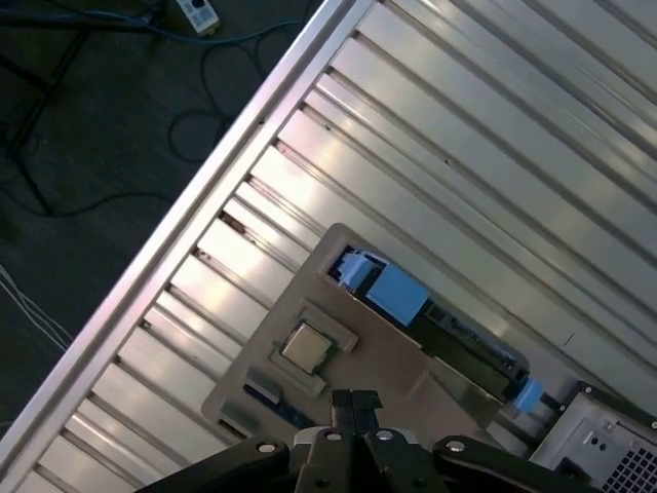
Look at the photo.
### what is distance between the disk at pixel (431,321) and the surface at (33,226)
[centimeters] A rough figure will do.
135 centimetres

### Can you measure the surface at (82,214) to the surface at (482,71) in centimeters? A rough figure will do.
120 centimetres

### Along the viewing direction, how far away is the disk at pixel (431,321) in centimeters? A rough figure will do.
21 centimetres

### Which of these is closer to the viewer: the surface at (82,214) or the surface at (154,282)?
The surface at (154,282)

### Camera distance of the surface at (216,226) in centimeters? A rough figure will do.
36 centimetres

